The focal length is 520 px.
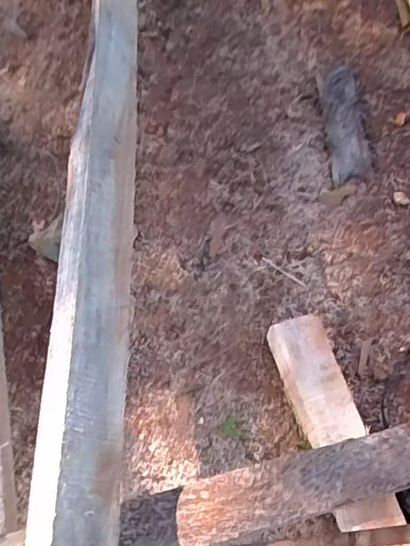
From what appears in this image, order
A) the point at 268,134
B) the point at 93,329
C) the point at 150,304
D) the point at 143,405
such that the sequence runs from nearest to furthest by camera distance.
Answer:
the point at 93,329 < the point at 143,405 < the point at 150,304 < the point at 268,134

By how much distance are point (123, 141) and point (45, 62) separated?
0.998 feet

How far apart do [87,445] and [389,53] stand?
2.421ft

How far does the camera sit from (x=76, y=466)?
1.308 feet

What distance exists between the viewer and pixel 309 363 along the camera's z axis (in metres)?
0.535

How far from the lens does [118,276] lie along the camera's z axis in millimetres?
525

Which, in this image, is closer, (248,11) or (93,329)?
(93,329)

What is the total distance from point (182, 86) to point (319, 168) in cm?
23.8

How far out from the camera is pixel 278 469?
44.9 centimetres

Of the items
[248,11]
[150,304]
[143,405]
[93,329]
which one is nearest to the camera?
[93,329]

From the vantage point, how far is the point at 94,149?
1.933ft

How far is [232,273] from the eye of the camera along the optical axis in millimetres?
646

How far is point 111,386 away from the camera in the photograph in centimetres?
45.4

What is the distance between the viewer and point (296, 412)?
1.759 feet

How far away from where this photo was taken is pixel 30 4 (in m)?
0.908

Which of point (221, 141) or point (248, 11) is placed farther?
point (248, 11)

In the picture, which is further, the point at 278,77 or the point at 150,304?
the point at 278,77

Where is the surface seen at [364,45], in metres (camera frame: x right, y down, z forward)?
(0.252, -0.348, 0.838)

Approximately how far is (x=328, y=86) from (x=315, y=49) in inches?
4.30

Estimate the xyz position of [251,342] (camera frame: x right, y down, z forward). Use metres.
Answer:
(0.053, 0.080, 0.586)

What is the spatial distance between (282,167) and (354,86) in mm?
189

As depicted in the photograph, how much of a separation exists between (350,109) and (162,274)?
36.9 centimetres

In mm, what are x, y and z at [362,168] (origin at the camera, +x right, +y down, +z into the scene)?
(216, -140, 711)
